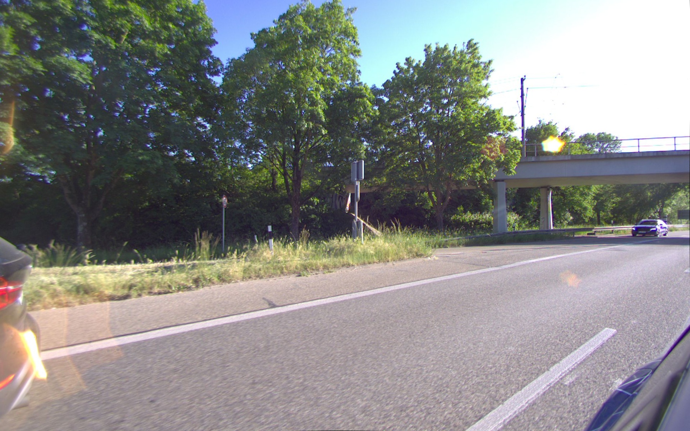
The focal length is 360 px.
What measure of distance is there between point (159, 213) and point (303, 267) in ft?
59.8

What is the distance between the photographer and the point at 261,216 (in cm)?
2304

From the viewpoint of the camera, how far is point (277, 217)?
22906 millimetres

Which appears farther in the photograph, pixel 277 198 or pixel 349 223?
pixel 349 223

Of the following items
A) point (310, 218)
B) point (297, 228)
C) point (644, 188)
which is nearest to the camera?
point (297, 228)

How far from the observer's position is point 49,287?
591 centimetres

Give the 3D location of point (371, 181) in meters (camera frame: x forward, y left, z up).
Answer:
(28.05, -2.42, 2.26)

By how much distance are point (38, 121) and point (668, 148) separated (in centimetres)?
3987

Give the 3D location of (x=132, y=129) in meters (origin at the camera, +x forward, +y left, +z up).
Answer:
(16.99, 9.90, 3.77)

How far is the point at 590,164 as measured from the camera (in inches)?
1122

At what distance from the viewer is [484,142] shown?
24.8m

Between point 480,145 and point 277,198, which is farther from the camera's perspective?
point 277,198

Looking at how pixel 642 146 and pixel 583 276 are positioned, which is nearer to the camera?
pixel 583 276

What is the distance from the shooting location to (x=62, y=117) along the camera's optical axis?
18568mm

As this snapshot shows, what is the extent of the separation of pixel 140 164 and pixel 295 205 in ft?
29.8

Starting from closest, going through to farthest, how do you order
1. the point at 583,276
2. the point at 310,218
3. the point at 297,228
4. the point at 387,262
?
the point at 583,276, the point at 387,262, the point at 297,228, the point at 310,218

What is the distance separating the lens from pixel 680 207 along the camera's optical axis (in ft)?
229

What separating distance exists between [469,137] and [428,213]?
18.7m

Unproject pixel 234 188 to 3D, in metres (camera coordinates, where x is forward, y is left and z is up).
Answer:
(25.50, 7.54, 1.59)

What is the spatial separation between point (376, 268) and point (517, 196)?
46.7 m

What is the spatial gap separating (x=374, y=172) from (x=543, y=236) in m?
13.1

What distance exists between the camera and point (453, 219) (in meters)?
39.4

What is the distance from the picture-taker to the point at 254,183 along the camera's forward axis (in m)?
26.9
